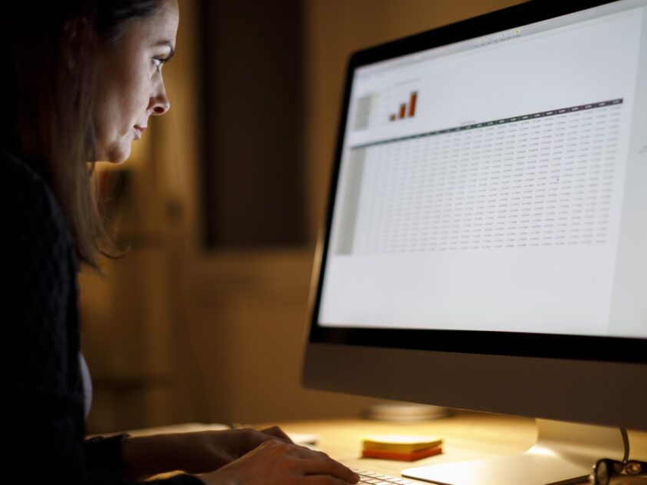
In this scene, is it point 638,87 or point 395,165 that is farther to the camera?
point 395,165

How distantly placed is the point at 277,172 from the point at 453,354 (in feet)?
6.62

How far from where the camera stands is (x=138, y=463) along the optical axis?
34.7 inches

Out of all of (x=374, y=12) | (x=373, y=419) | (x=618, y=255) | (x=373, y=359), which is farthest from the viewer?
(x=374, y=12)

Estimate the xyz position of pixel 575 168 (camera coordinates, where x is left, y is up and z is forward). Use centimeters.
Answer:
(-26, 8, 82)

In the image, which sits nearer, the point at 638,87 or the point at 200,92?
the point at 638,87

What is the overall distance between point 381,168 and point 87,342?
196cm

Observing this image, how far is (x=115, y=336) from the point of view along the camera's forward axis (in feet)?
9.04

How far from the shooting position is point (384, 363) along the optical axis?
98 cm

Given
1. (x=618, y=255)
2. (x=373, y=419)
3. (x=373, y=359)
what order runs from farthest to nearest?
(x=373, y=419), (x=373, y=359), (x=618, y=255)

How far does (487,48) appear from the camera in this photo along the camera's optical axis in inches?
37.6

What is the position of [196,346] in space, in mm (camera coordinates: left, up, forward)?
(459, -375, 2840)

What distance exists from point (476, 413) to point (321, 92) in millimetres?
1467

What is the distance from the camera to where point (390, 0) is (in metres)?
2.50

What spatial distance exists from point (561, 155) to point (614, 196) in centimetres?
8

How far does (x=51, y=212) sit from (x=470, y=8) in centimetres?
178

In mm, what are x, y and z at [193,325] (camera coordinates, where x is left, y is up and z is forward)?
(471, -300, 2844)

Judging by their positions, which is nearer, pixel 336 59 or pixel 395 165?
pixel 395 165

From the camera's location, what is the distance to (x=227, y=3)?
2.87 meters

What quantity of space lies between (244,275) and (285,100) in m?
0.65

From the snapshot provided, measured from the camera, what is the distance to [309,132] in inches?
106

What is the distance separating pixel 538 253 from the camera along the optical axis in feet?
2.73

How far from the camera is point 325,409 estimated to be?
255 centimetres
